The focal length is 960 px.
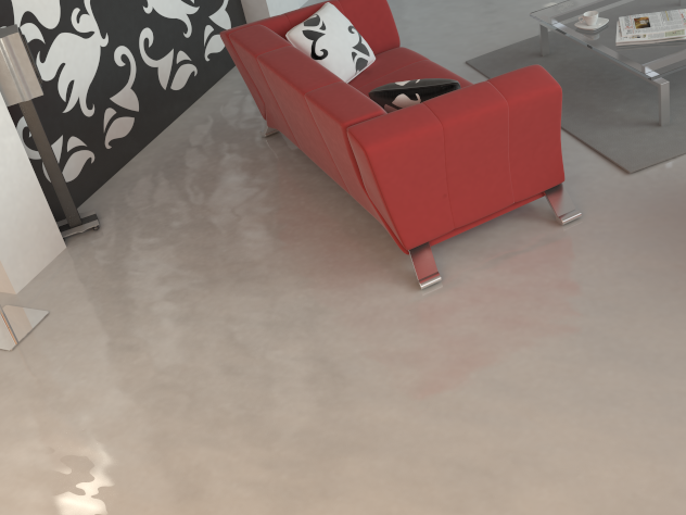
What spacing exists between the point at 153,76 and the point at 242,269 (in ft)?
6.16

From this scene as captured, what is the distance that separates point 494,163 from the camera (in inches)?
160

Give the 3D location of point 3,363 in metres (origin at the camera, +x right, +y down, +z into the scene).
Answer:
(-1.49, 0.47, 4.22)

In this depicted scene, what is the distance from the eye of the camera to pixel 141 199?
522 cm

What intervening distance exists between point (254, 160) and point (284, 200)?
21.1 inches

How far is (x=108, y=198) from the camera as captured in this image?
17.4ft

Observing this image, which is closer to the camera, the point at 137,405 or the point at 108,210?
the point at 137,405

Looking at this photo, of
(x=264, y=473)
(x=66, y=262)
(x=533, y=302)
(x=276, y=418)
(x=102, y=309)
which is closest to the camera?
(x=264, y=473)

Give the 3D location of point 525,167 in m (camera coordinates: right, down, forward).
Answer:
(0.79, -0.39, 4.15)

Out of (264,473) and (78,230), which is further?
(78,230)

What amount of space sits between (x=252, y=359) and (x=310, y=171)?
1499mm

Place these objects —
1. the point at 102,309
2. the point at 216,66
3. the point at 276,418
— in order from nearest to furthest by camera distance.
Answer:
the point at 276,418 < the point at 102,309 < the point at 216,66

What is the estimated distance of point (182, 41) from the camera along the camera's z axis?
5998 millimetres

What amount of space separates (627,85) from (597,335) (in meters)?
2.05

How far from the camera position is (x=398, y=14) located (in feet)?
22.1

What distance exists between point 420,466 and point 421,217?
116 cm

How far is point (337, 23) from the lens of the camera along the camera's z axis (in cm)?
500

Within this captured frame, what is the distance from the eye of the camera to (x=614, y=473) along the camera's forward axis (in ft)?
10.1

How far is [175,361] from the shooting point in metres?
3.99

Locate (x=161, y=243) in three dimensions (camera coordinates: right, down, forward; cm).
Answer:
(-91, -7, 479)

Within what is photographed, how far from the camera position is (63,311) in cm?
447

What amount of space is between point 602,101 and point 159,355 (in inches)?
105

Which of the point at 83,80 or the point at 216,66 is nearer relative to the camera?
the point at 83,80
